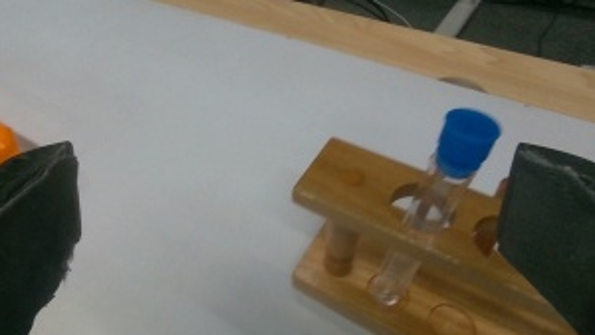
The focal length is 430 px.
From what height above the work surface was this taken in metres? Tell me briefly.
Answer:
The camera is at 0.221 m.
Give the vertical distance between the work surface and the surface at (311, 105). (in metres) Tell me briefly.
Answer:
It's 0.000 m up.
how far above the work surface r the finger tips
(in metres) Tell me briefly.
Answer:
I'd estimate 0.138 m.
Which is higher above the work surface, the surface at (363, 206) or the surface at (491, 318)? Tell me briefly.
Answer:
The surface at (363, 206) is higher.
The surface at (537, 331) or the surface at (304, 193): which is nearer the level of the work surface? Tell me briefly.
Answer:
It's the surface at (537, 331).
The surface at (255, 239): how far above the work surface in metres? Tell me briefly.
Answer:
It's 0.000 m up.
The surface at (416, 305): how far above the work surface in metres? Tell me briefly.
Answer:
Its height is 0.016 m.
